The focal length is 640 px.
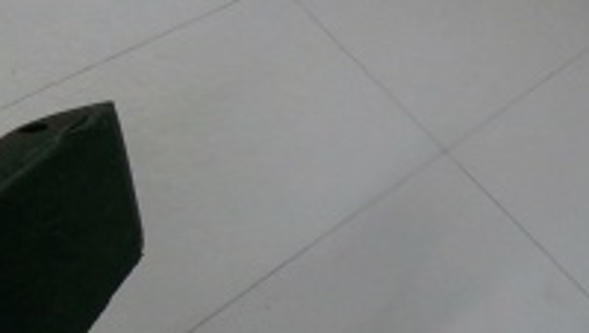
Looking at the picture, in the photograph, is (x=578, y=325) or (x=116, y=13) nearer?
(x=578, y=325)

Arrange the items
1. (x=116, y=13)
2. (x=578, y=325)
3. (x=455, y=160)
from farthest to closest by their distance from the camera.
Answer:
1. (x=116, y=13)
2. (x=455, y=160)
3. (x=578, y=325)

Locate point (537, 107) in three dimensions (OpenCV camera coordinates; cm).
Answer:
(8.8, -2.2, 22.2)

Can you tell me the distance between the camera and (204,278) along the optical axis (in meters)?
0.184

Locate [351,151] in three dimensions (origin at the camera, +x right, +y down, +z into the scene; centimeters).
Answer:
(1.9, -0.5, 20.9)

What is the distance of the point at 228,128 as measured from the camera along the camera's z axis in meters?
0.211

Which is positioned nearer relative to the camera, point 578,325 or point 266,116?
point 578,325

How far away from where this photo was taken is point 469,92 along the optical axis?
8.80 inches

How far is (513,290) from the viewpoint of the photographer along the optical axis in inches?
7.28

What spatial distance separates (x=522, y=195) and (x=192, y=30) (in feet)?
0.415

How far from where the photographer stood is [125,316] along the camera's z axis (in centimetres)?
17.8

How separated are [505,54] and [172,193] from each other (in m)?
0.130

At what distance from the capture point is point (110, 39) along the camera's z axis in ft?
0.748

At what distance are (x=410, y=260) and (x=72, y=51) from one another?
0.427ft

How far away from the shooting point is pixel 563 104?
223 mm

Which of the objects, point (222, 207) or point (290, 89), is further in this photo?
point (290, 89)

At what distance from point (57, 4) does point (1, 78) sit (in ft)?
0.113

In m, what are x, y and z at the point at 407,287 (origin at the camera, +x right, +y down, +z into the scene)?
(0.033, 0.036, 0.185)

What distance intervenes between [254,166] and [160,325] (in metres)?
0.055

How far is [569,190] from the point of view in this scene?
20.4 centimetres

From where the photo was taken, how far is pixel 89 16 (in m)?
0.233

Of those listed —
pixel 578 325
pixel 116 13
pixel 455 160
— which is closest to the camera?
pixel 578 325
